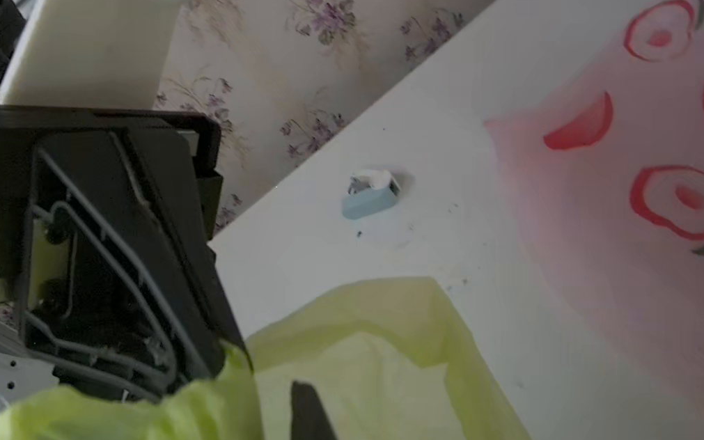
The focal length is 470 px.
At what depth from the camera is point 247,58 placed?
0.626 meters

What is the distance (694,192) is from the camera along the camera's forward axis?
40.8 centimetres

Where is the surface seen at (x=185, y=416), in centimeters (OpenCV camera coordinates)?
(-2.9, 3.1, 8.1)

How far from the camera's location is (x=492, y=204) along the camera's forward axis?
486 millimetres

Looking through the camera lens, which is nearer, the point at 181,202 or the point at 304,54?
the point at 181,202

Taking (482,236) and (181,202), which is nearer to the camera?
(181,202)

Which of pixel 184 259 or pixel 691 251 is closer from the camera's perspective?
pixel 184 259

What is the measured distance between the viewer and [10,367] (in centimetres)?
37.4

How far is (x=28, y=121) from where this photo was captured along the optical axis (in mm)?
113

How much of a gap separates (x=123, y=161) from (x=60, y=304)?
4.7 centimetres

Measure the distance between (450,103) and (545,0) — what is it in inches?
6.79

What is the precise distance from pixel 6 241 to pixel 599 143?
1.475 feet

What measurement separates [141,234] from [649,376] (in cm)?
35.4

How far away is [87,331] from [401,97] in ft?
1.857

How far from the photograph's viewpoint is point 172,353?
10.7cm

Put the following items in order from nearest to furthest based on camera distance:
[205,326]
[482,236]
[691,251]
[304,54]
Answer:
1. [205,326]
2. [691,251]
3. [482,236]
4. [304,54]

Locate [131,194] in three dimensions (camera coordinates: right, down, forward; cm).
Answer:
(-5.8, -0.6, 11.5)

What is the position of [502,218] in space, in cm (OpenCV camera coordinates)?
(13.0, -0.5, 47.2)

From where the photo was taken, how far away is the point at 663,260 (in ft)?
1.286

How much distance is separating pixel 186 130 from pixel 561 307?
0.338 meters

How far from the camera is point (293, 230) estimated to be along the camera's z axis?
607 millimetres

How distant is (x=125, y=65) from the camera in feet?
0.434

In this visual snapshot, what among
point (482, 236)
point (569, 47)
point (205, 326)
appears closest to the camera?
point (205, 326)
